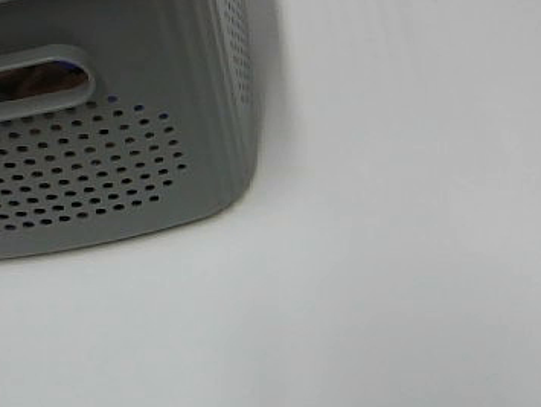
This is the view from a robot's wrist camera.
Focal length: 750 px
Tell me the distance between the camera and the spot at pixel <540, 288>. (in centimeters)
approx. 40.1 cm

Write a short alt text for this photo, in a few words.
Corner of a grey perforated basket on a white surface

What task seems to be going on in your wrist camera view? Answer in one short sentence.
It isn't clear, but it may involve putting things into or taking them out of the grey basket.

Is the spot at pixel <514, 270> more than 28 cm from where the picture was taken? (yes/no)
yes

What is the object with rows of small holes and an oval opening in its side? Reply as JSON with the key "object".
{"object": "basket"}

